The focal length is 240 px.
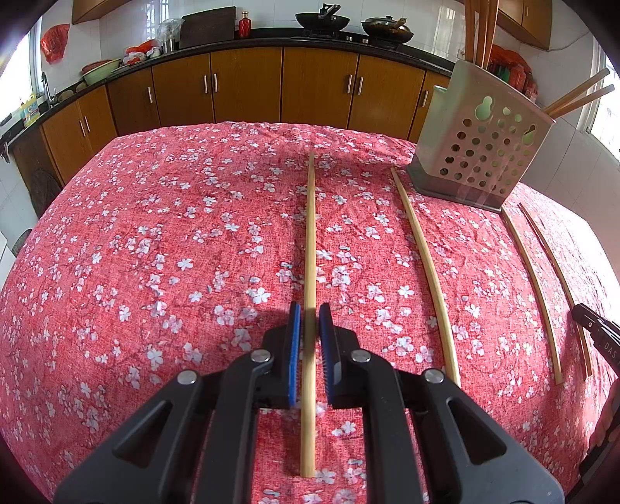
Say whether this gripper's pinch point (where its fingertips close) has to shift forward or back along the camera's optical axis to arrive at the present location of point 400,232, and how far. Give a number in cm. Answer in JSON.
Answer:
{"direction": "forward", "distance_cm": 5.3}

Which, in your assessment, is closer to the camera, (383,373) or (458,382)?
(383,373)

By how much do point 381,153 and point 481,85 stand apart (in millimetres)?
156

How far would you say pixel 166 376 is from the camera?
0.100 meters

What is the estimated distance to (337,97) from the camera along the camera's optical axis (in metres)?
1.088

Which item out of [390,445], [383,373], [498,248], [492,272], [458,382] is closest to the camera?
[390,445]

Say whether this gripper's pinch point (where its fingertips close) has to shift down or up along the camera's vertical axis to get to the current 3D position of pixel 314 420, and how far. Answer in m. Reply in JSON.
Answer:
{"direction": "down", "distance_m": 0.047}

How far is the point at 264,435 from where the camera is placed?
89mm

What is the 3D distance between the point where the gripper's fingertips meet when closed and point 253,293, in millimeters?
36

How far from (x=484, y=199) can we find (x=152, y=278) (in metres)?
0.330

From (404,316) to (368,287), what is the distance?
0.030m

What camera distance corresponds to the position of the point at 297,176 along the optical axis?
219mm

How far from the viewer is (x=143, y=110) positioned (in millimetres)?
1015

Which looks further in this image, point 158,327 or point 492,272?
point 492,272

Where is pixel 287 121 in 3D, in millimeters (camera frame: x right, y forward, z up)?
(-124, 1207, 749)

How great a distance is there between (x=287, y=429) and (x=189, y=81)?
1.489 metres

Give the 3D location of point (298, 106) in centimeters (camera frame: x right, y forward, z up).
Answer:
(-5.8, 113.5, 80.5)

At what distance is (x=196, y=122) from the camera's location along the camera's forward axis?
1155 millimetres

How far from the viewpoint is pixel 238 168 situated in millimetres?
222

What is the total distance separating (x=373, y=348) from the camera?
123 millimetres

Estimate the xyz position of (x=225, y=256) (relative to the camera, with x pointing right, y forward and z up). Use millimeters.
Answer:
(-56, 154, -2)

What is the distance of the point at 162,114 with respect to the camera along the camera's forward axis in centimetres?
107.1

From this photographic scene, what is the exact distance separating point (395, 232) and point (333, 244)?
0.180 feet

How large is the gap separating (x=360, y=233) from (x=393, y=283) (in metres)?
0.048

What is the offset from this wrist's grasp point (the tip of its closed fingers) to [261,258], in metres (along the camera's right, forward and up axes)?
(-0.031, 0.025, 0.031)

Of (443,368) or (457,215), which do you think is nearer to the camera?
(443,368)

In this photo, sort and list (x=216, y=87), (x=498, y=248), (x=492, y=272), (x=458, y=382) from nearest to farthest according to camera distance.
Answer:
1. (x=458, y=382)
2. (x=492, y=272)
3. (x=498, y=248)
4. (x=216, y=87)
